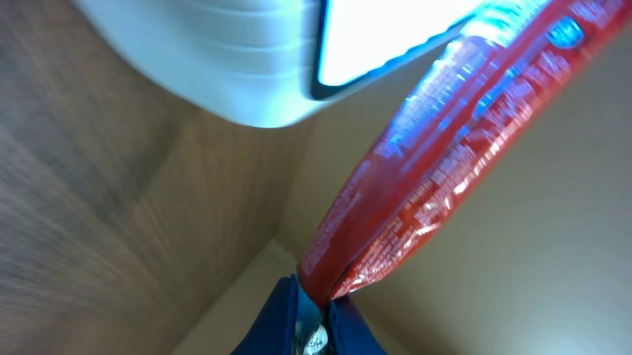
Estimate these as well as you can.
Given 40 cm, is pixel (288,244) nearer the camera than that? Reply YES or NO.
NO

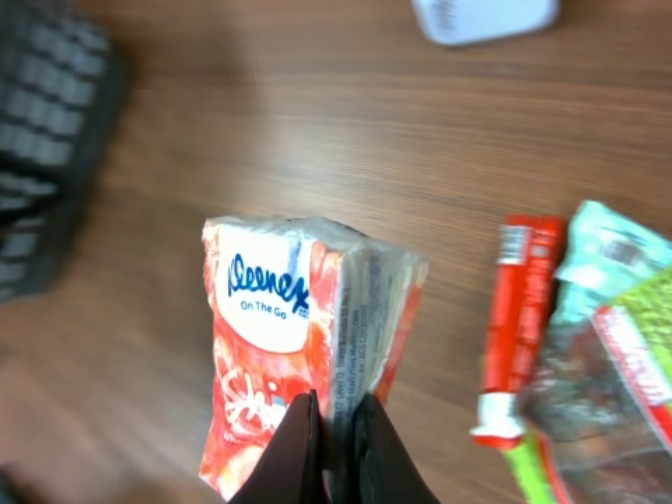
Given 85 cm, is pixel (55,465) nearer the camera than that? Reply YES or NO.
YES

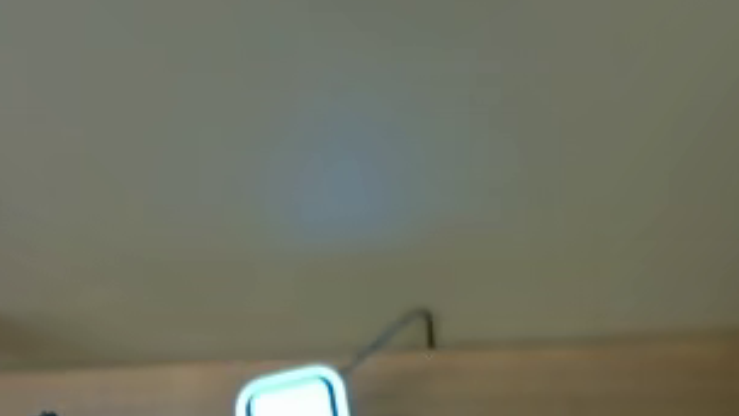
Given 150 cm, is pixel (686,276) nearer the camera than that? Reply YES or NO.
YES

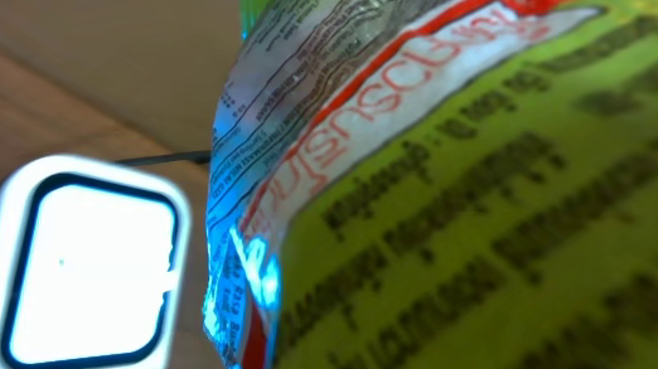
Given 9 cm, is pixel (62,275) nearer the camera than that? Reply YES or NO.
NO

